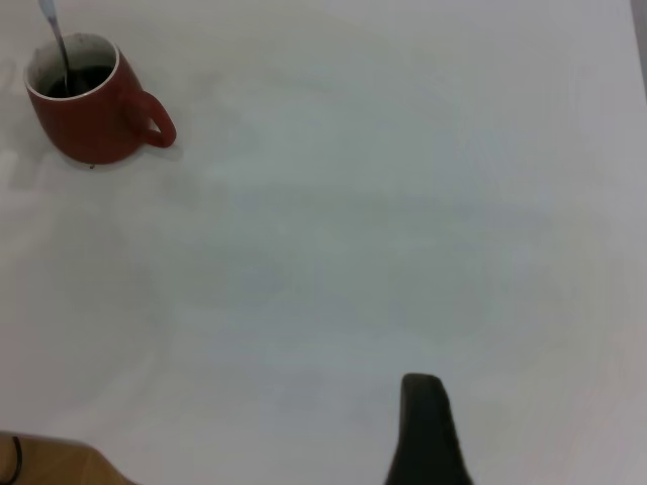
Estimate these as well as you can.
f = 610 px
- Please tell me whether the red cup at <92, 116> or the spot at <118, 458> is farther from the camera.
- The red cup at <92, 116>.
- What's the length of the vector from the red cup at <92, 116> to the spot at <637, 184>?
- 0.481 m.
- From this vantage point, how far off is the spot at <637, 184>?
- 0.556 m.
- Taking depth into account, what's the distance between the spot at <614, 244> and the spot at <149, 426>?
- 0.406 m.
